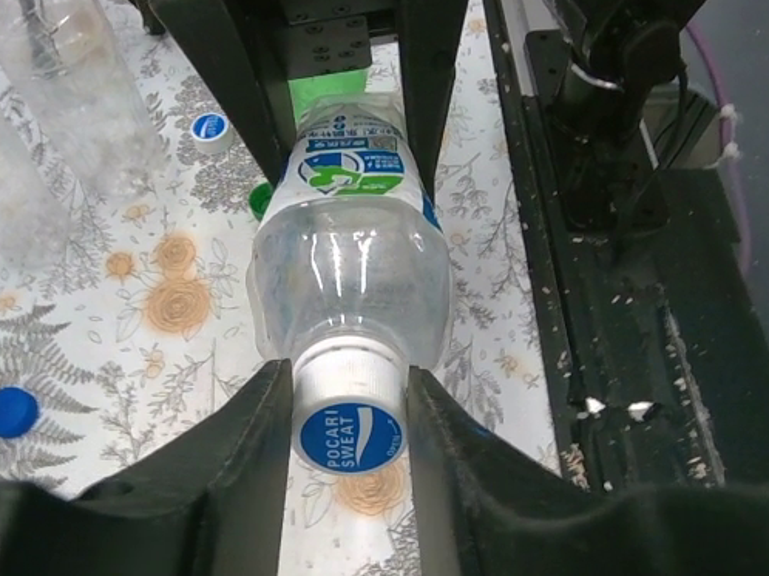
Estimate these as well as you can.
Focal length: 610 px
Is the blue cap located at (10, 413) leftward or rightward of the gripper? Answer: left
Check whether the bottle cap located at (212, 132) sits less than 280mm away from the jaw tips. Reply YES or NO. Answer: NO
would 70mm of forward travel leave the gripper short of the blue cap located at (10, 413)
Reply YES or NO. Answer: YES
What distance is the white cap located at (349, 379) from the robot's fingertips? Give it in millimeters. Answer: 6mm
